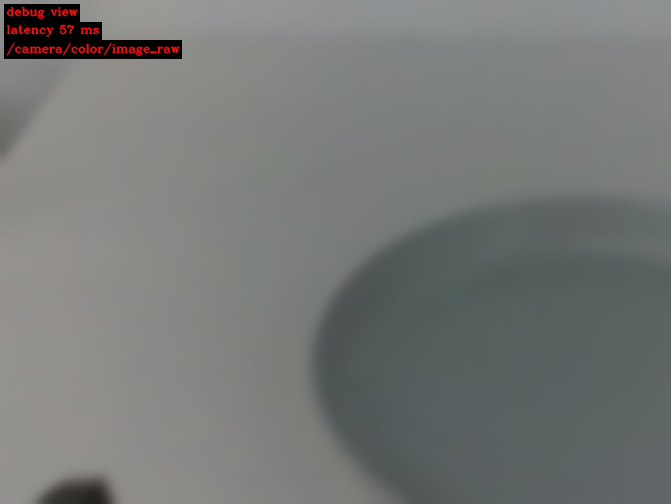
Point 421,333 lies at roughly 40.3 centimetres from the camera.
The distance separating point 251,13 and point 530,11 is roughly 15.3 centimetres.
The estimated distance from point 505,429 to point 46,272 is 19.8 centimetres.
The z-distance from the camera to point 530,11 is 62.0 centimetres.
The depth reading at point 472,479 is 33.8 centimetres.
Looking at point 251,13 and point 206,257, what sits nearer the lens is point 206,257.
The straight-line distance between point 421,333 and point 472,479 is 7.6 centimetres.
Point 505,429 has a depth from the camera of 35.5 centimetres.
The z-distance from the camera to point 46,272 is 45.6 centimetres.
